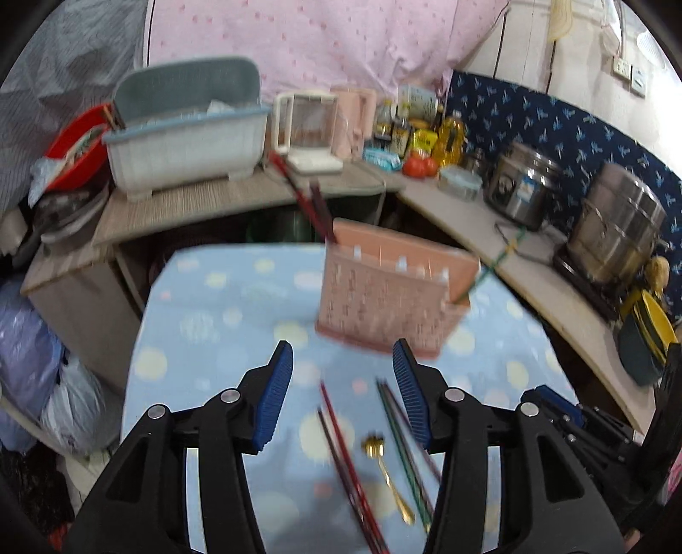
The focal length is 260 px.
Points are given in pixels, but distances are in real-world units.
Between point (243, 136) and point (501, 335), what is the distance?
66.2 centimetres

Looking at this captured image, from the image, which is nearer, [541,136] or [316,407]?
[316,407]

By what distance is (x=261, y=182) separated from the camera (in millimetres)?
576

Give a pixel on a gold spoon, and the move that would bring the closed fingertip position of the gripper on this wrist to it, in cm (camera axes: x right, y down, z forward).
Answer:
[386, 477], offset (4.8, 18.1, 8.7)

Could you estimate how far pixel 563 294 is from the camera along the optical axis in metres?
0.48

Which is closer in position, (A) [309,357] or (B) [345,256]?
(B) [345,256]

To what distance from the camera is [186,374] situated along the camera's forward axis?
0.882 ft

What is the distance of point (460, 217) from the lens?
2.203 ft

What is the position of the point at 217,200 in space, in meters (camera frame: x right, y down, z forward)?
(-0.260, -0.158, 0.488)

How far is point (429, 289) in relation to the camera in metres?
0.27

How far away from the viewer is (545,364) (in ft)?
1.17

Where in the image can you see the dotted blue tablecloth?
[205,307]

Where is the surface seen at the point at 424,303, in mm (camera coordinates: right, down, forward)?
(93, 30, 282)

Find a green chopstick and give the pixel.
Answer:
[490, 269]

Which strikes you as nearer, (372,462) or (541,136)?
(372,462)

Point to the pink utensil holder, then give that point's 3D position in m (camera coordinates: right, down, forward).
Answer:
(384,294), at (0.047, 0.020, 0.287)

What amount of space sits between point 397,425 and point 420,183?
768mm

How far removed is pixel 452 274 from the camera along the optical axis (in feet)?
1.05

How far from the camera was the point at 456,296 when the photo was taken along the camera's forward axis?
1.040ft

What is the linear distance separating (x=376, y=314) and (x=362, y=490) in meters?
0.21

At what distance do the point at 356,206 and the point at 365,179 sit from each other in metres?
0.17
